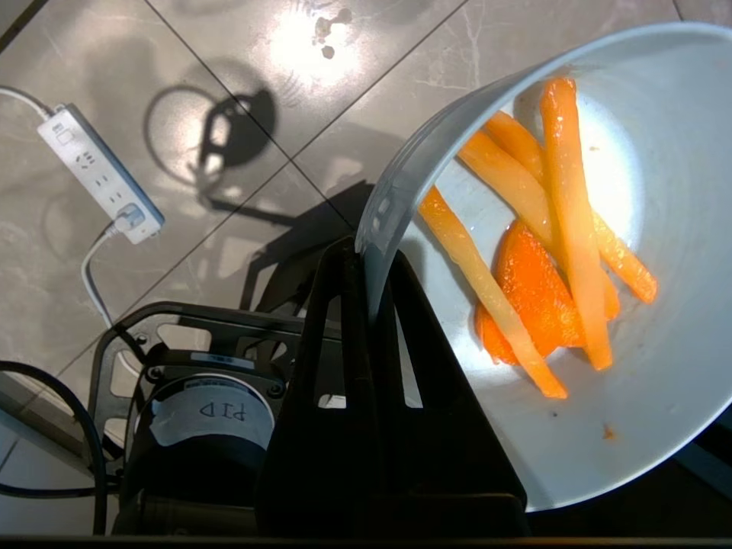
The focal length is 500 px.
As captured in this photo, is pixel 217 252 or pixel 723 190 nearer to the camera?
pixel 723 190

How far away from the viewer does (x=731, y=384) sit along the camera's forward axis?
12.8 cm

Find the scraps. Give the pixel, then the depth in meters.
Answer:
(541, 221), 0.131 meters

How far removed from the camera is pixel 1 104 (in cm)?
65.2

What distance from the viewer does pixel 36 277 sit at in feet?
2.491

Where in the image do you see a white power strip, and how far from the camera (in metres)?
(99, 172), 0.688 metres

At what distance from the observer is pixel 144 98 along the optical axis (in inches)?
27.21

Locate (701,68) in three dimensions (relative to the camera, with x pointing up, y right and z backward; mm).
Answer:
(42, 68, -107)

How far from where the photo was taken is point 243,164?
2.492 ft

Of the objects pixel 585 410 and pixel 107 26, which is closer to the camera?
pixel 585 410

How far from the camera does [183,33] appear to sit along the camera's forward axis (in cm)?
67.1

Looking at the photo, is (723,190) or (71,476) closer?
(723,190)

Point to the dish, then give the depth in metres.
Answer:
(709, 191), 0.130 metres

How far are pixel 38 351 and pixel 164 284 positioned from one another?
0.844 ft

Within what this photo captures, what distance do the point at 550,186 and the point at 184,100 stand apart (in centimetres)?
69.7

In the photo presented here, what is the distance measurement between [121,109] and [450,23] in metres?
0.497

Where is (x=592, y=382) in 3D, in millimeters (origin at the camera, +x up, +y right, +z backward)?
(-31, 65, -150)

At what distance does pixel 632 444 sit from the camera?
5.35 inches

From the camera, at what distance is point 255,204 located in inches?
31.09

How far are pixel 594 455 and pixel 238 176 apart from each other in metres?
0.710
